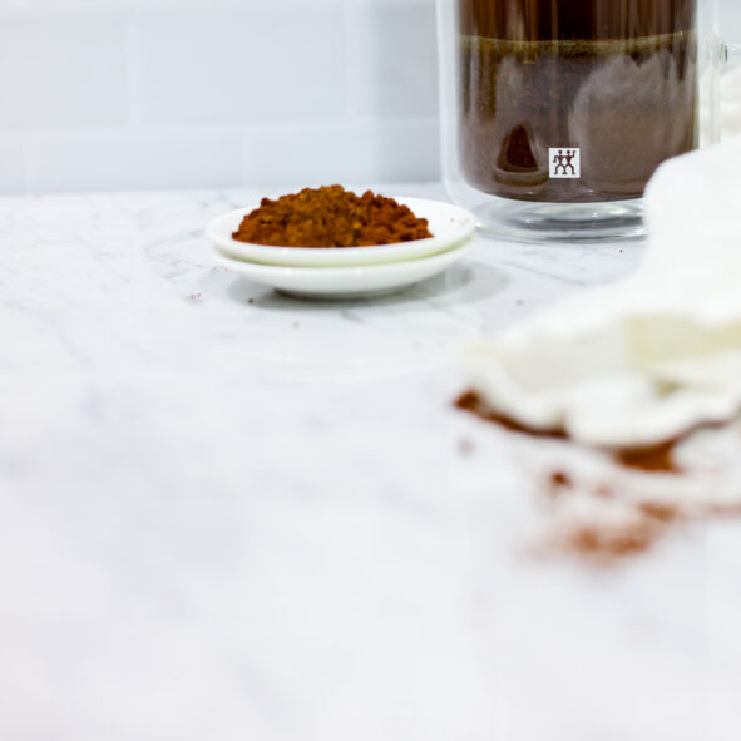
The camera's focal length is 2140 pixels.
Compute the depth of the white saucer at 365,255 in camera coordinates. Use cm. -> It's roughly 62.7 centimeters from the lens.
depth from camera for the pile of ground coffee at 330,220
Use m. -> 0.638 meters.
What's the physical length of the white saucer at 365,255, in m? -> I make the white saucer at 365,255 about 0.077 meters.
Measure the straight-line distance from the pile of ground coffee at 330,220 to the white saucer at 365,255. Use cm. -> Roughly 1.9 centimeters in a straight line.
